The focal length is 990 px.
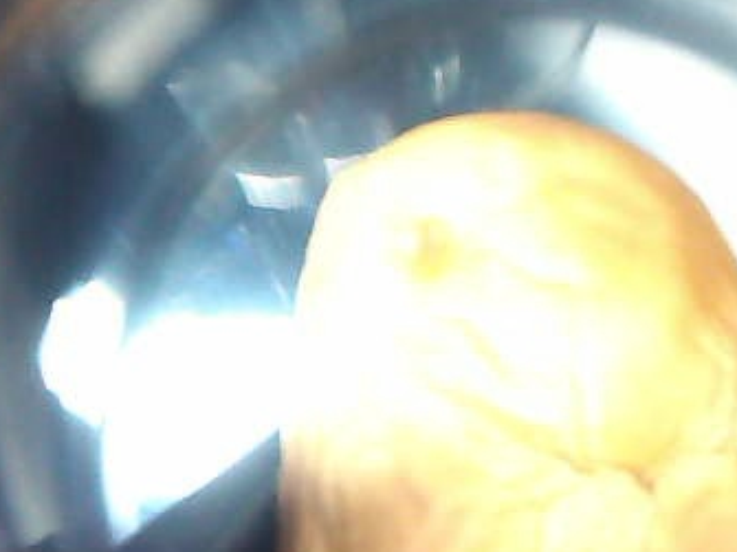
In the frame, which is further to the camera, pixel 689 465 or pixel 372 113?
pixel 372 113

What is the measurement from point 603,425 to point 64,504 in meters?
0.094

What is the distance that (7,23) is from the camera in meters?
0.124

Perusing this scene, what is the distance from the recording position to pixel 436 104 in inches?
6.23

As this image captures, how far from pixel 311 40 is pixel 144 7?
0.025 m

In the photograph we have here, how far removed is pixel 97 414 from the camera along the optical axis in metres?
0.156

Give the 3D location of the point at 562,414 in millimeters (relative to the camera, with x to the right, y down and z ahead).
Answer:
(16, 11, 82)

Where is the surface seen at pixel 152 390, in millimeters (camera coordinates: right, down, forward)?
(-32, 17, 158)

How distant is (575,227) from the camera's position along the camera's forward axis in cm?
8.8

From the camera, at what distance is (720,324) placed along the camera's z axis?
8.9 centimetres

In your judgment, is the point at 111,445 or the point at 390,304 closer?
the point at 390,304

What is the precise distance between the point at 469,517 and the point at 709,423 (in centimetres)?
2.3

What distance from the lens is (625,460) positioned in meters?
0.081

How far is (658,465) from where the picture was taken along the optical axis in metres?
0.082

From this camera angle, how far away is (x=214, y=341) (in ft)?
0.519

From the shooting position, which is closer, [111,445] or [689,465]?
[689,465]

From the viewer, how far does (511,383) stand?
0.274 ft

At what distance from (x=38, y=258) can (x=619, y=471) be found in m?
0.092

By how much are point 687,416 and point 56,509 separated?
0.322 ft

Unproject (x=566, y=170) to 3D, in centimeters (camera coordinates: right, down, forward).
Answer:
(1.9, -1.0, 9.3)

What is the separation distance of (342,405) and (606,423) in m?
0.023
